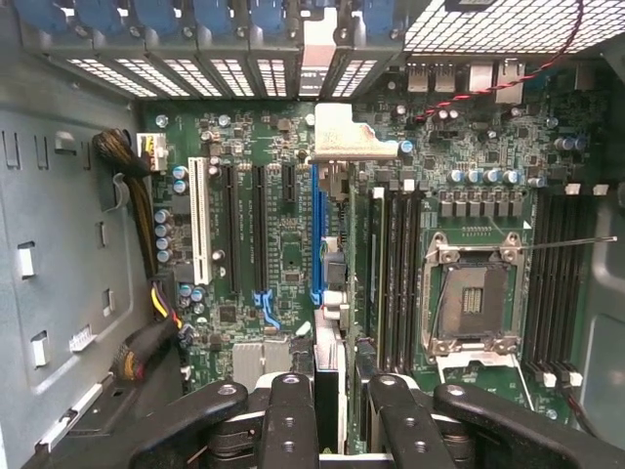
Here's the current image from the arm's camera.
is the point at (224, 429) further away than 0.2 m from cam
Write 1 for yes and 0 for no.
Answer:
0
